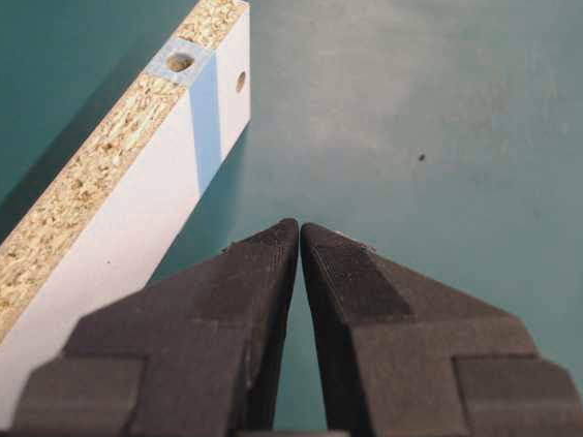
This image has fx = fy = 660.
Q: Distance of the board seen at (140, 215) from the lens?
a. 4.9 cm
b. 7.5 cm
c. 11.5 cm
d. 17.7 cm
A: d
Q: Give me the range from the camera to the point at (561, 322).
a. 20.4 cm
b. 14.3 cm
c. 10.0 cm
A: a
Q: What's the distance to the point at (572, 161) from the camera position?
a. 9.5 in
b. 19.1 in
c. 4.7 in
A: a
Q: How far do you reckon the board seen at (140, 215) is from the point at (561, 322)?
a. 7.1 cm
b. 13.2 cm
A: b
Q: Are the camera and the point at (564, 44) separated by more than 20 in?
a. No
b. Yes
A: a
